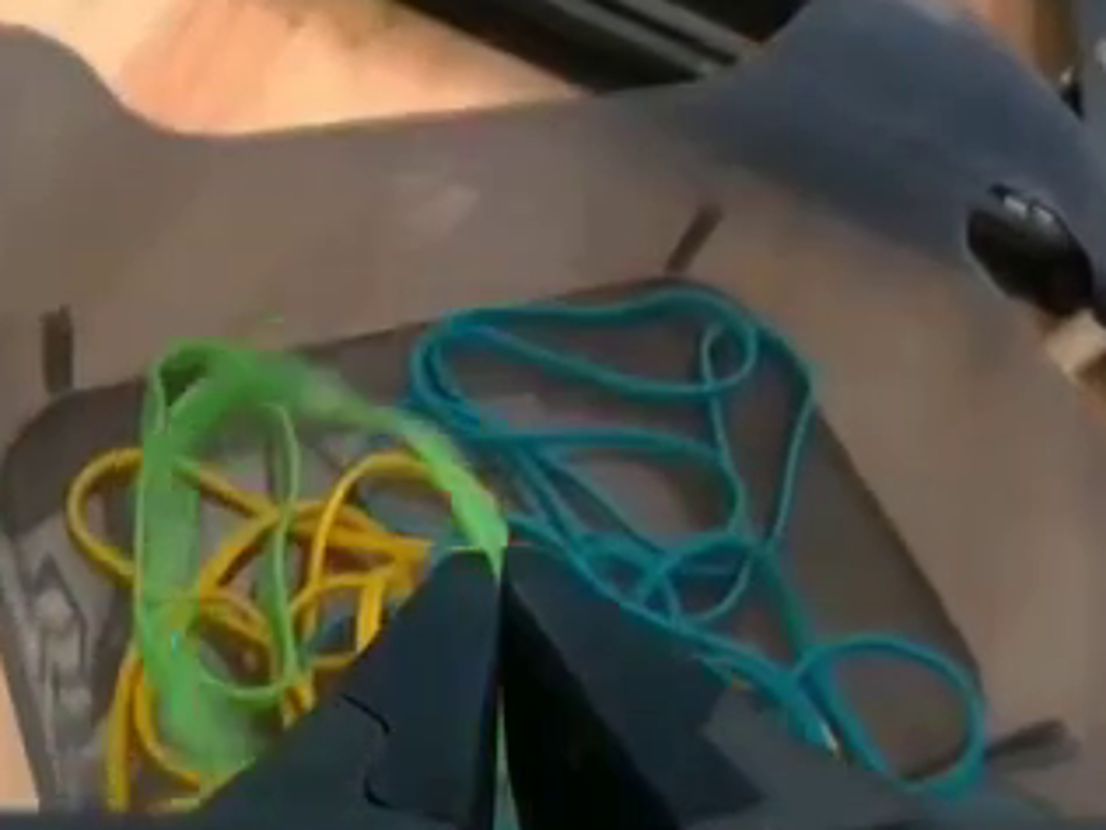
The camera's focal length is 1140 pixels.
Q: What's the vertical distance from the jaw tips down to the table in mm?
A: 86 mm
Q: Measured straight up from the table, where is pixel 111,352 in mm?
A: 0 mm
